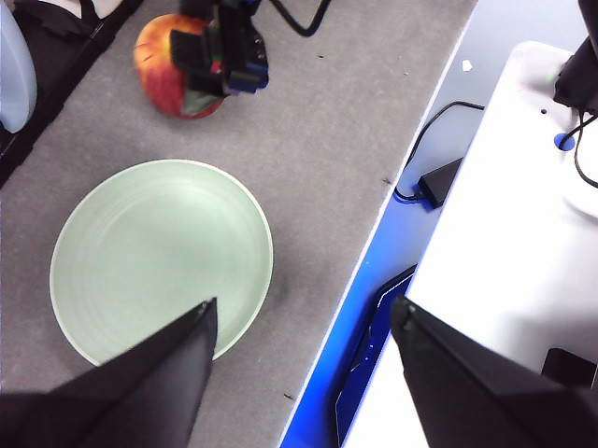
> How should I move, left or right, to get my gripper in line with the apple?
Left.
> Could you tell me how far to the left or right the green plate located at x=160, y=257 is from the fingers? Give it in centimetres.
13.8 cm left.
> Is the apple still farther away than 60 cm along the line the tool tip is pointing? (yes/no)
No.
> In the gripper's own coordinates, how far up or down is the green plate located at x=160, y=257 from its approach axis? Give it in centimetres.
9.9 cm down.
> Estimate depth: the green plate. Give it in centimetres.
Roughly 40.4 cm.
